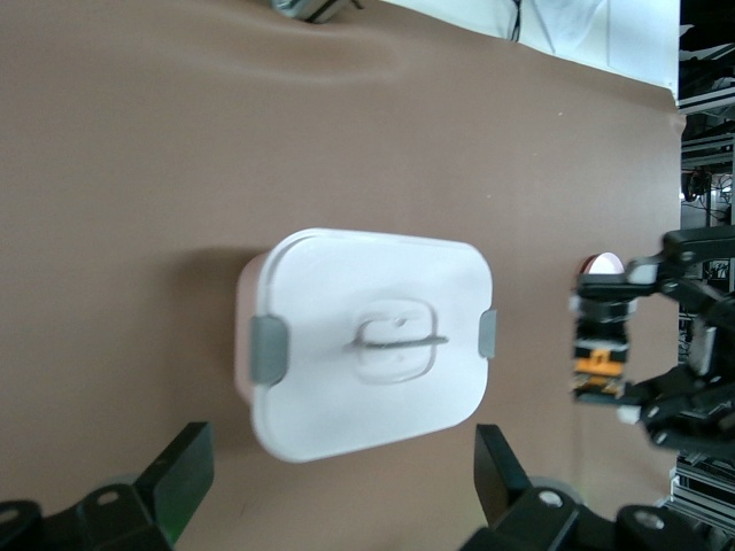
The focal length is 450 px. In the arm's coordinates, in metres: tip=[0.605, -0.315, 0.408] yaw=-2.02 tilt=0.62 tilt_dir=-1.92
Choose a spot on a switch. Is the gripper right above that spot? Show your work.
Switch: at (598, 362)
Where the gripper would land: (151, 330)
Offset right in the picture ~ 0.260 m
Offset up in the picture ~ -0.011 m
Picture right, in the arm's axes = (cos(yaw), sin(yaw)) = (cos(-2.02), sin(-2.02)) = (-0.434, -0.901)
Picture up, in the arm's axes = (-sin(yaw), cos(yaw)) = (0.901, -0.434)
Move = offset right * picture right + offset up * picture up = 0.260 * (-0.434, -0.901) + (-0.011) * (0.901, -0.434) = (-0.123, -0.229) m
Goal = tip + move = (0.605, -0.315) + (-0.123, -0.229) = (0.482, -0.544) m
Distance to move = sqrt((-0.123)**2 + (-0.229)**2) = 0.260 m
Lined up (within 0.02 m)? 0.260 >= 0.02, so no
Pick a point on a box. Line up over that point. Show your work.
Box: at (368, 332)
Where the gripper would land: (151, 330)
Offset right in the picture ~ 0.190 m
Offset up in the picture ~ -0.004 m
Picture right, in the arm's axes = (cos(yaw), sin(yaw)) = (cos(-2.02), sin(-2.02)) = (-0.434, -0.901)
Picture up, in the arm's axes = (-sin(yaw), cos(yaw)) = (0.901, -0.434)
Move = offset right * picture right + offset up * picture up = 0.190 * (-0.434, -0.901) + (-0.004) * (0.901, -0.434) = (-0.086, -0.169) m
Goal = tip + move = (0.605, -0.315) + (-0.086, -0.169) = (0.519, -0.484) m
Distance to move = sqrt((-0.086)**2 + (-0.169)**2) = 0.190 m
Lined up to begin with (within 0.02 m)? 0.190 >= 0.02, so no
